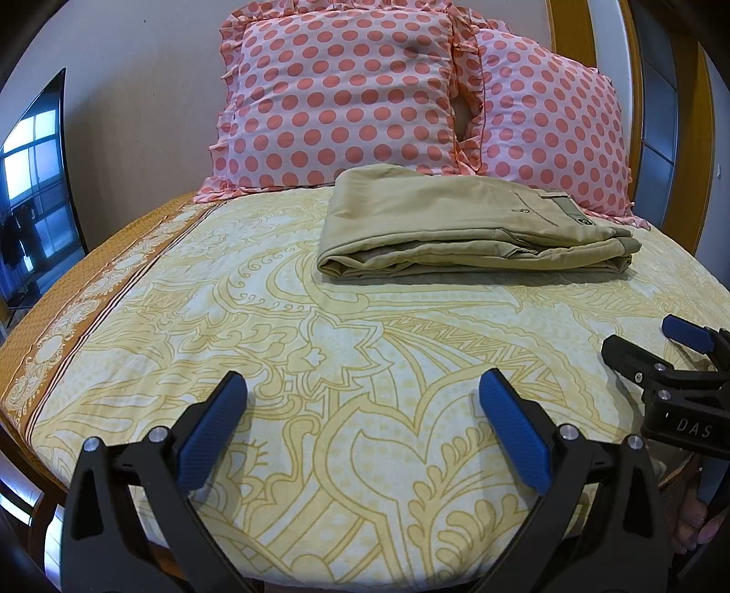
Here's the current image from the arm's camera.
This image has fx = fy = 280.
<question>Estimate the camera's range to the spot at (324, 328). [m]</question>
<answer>0.148 m</answer>
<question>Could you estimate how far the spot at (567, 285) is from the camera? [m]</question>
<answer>0.183 m</answer>
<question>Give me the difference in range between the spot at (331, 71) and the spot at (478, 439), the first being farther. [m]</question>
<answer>0.270 m</answer>
